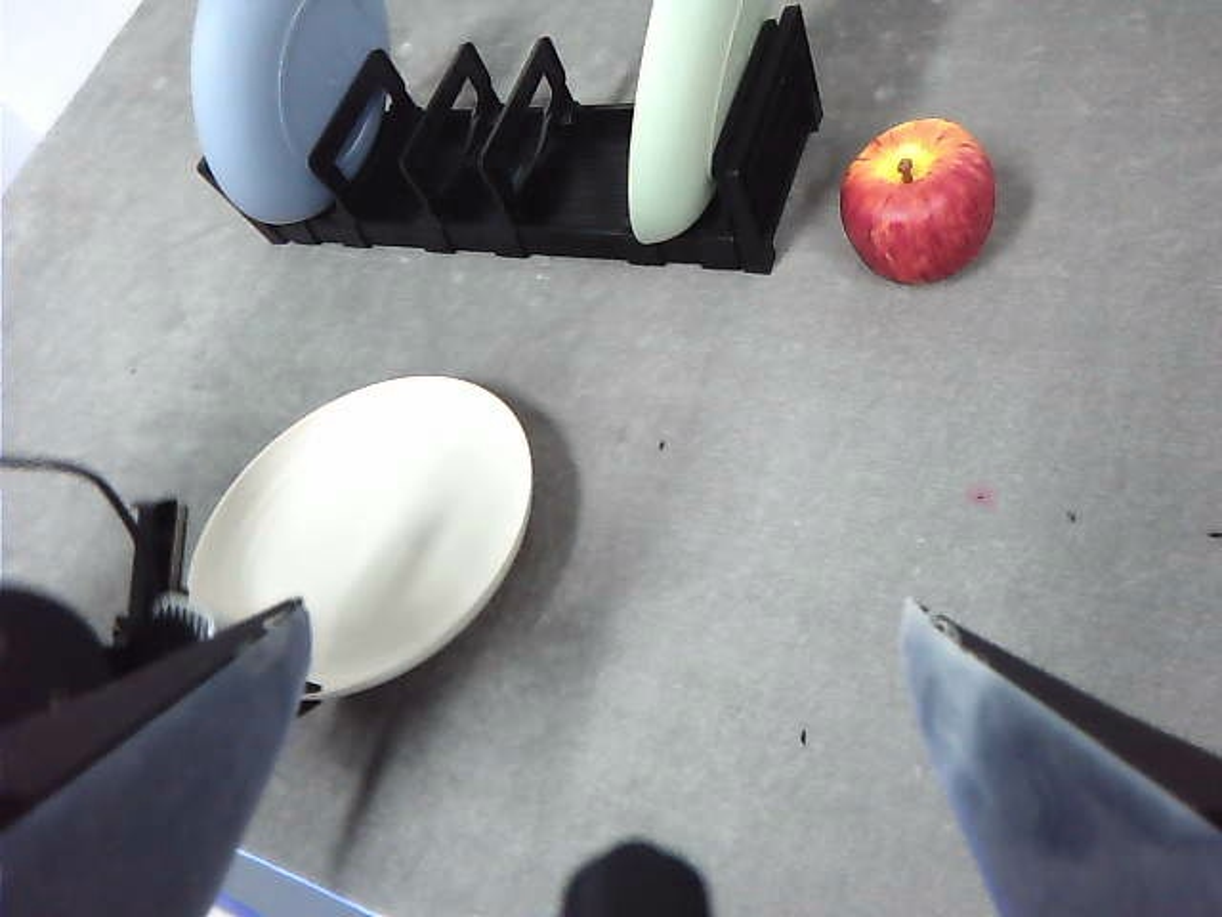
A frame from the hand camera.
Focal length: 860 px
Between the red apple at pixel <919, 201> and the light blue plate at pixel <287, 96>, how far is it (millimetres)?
I'd say 368 mm.
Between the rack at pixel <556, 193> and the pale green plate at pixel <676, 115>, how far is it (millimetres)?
I'd say 202 mm.
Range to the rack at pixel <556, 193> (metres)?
Maybe 0.563 m.
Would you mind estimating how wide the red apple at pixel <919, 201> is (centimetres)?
It's about 7.1 cm across.
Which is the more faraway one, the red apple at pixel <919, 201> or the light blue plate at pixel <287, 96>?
It would be the light blue plate.
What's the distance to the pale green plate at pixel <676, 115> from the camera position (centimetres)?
The depth is 37.3 cm.
